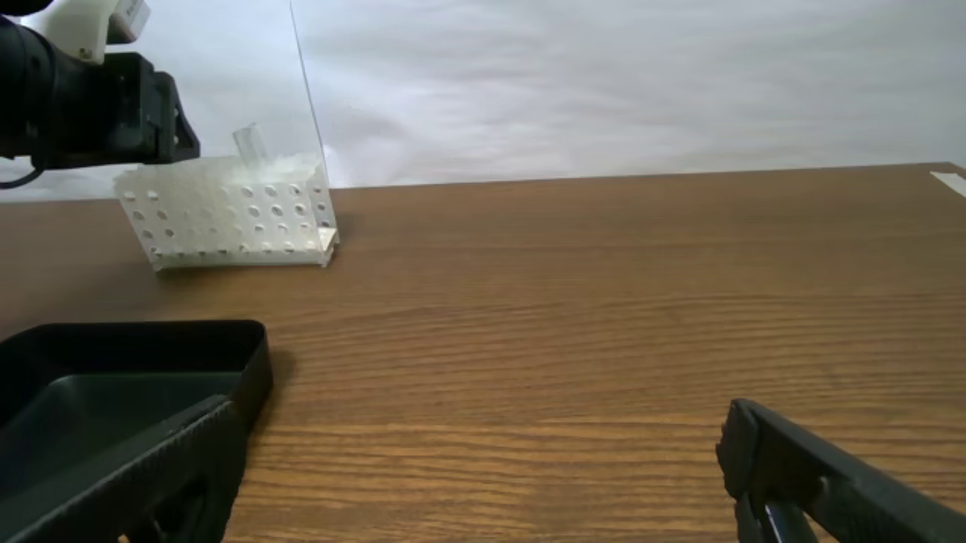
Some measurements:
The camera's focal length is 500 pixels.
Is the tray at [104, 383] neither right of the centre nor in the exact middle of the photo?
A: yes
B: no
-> A
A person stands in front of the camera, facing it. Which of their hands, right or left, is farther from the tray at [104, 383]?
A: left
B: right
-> A
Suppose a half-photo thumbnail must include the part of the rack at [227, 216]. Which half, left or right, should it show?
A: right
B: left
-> B
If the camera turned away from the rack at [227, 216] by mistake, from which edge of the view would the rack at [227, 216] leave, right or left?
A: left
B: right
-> A
